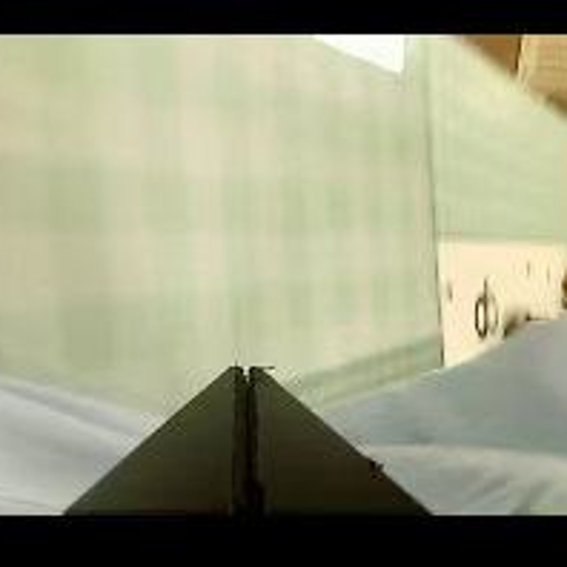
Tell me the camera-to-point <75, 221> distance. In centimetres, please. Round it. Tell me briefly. I'd say 38 centimeters.
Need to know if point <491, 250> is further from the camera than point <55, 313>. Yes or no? Yes
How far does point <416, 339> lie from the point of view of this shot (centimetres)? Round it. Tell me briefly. 75 centimeters, roughly.
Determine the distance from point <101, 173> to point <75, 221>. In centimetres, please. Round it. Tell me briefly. Close to 3 centimeters.
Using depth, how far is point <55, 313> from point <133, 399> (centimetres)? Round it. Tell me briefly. Looks like 8 centimeters.
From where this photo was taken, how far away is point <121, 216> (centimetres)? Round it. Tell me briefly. About 41 centimeters.
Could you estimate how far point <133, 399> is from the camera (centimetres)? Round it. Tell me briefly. Looks like 42 centimeters.
